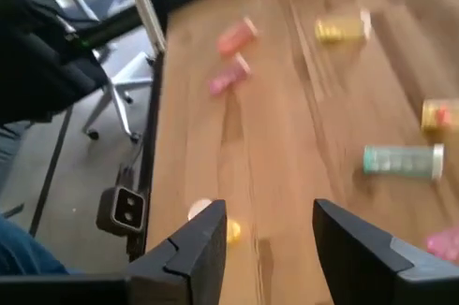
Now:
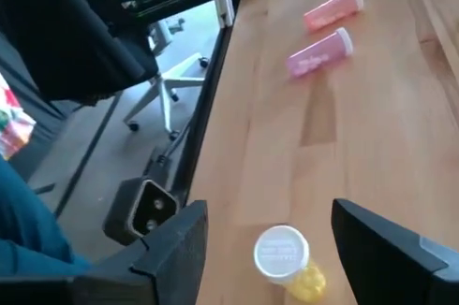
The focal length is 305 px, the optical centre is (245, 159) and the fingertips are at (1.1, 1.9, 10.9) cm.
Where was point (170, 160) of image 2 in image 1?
[133, 171]
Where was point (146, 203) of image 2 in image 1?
[122, 203]
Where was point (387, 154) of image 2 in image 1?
[273, 145]
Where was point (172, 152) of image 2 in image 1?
[134, 163]
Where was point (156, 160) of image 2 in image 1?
[123, 172]
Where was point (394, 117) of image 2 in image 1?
[277, 118]
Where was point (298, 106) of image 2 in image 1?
[218, 117]
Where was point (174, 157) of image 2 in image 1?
[137, 166]
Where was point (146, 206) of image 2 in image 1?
[122, 205]
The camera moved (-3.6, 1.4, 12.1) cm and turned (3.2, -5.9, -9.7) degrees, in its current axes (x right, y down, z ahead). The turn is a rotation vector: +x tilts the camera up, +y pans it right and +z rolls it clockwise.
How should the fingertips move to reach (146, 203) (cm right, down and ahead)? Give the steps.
Match in image 1: (122, 203)
Lens distortion: small
Corrected for the turn = (122, 203) rotated by (-3.2, 5.9, 9.7) degrees = (149, 200)
Shift in x = 149 - 146 = 3 px, too small to triangulate
Estimated depth ≈ 22.4 cm
Right of the camera = (x - centre x) × depth / focal length = (146 - 245) × 22.4 / 305 = -7.3 cm
Down from the camera = (y - centre y) × depth / focal length = (203 - 159) × 22.4 / 305 = 3.2 cm
Offset = (right, down, depth) - fingertips = (-7.3, 3.2, 22.4) - (1.1, 1.9, 10.9) = (-8.4, 1.3, 11.5) cm
If I closed now, would that point be between the fingertips? no
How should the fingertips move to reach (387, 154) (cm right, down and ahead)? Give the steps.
Match in image 1: (273, 145)
Lens distortion: small
Corrected for the turn = (273, 145) rotated by (-3.2, 5.9, 9.7) degrees = (305, 170)
Shift in x = 305 - 387 = -82 px
Pixels from centre = 305 - 245 = 60 px
Depth = (focal length × move right - pixels from centre × move ahead) / shift = (305 × (-3.6) - 60 × 12.1) / (-82) = (-1098 - 726) / (-82) = -1824 / (-82) = 22.2 cm
Right of the camera = (x - centre x) × depth / focal length = (387 - 245) × 22.2 / 305 = 10.3 cm
Down from the camera = (y - centre y) × depth / focal length = (154 - 159) × 22.2 / 305 = -0.4 cm
Offset = (right, down, depth) - fingertips = (10.3, -0.4, 22.2) - (1.1, 1.9, 10.9) = (9.2, -2.3, 11.3) cm
If I closed now, would that point be between the fingertips? no
